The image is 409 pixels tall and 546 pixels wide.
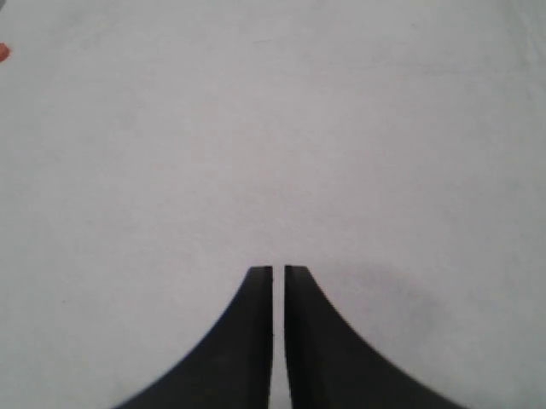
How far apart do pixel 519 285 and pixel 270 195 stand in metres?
0.137

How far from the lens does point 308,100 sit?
0.976 feet

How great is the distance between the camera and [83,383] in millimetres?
197

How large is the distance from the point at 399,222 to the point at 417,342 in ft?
0.208

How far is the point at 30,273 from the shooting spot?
9.12 inches

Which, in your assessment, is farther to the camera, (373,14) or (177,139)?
(373,14)

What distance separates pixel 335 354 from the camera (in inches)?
2.91

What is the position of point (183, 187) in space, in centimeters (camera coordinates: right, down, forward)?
(-5.6, 0.1, 26.2)

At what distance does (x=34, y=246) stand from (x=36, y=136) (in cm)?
9.0

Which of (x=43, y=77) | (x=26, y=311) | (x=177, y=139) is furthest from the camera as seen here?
(x=43, y=77)

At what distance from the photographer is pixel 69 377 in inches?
7.82

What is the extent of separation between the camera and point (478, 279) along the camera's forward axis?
20.9 cm

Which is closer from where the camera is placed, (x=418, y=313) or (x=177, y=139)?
(x=418, y=313)

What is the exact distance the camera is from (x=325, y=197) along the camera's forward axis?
0.812 ft

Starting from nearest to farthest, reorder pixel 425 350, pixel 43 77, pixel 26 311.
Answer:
pixel 425 350, pixel 26 311, pixel 43 77

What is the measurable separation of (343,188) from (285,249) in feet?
0.170

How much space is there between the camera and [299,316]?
88 mm

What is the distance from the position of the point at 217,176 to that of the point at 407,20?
194mm

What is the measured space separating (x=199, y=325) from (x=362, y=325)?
7.9cm

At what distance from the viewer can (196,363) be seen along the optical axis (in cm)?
7.1

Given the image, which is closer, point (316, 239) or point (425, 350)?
point (425, 350)

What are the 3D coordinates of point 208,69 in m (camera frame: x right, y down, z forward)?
(-0.051, -0.092, 0.331)

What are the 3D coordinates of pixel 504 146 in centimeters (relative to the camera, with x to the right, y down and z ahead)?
(13.8, -2.4, 25.4)
